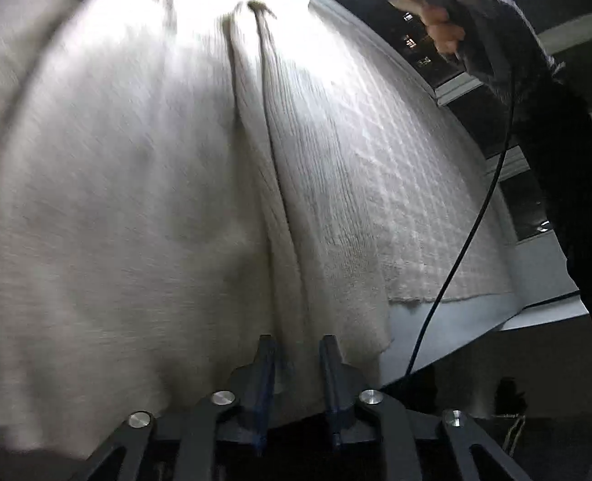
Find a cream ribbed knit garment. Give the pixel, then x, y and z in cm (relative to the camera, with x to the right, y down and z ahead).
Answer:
(120,188), at (-8.2, -2.6, 11.3)

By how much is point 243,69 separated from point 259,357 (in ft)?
0.684

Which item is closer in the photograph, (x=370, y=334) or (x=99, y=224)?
(x=99, y=224)

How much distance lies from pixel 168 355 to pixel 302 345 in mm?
70

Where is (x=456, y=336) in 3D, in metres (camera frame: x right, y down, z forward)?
(0.193, 0.110, 0.284)

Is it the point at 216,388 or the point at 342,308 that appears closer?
the point at 216,388

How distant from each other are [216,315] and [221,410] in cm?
5.8

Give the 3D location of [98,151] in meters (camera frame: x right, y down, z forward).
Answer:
(-0.097, -0.047, 0.110)

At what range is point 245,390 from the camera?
82mm

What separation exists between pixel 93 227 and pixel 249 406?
9.7 cm

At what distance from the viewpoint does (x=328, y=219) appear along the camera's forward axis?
0.186 metres

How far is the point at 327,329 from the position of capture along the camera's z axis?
0.148m

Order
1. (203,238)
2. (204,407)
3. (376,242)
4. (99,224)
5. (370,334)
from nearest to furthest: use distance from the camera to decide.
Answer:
1. (204,407)
2. (99,224)
3. (203,238)
4. (370,334)
5. (376,242)

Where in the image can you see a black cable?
[480, 217]

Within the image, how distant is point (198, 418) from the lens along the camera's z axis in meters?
0.065

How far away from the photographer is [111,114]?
119 mm

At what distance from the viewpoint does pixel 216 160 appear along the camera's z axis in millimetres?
153

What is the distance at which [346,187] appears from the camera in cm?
21.4

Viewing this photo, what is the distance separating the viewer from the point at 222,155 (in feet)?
0.513
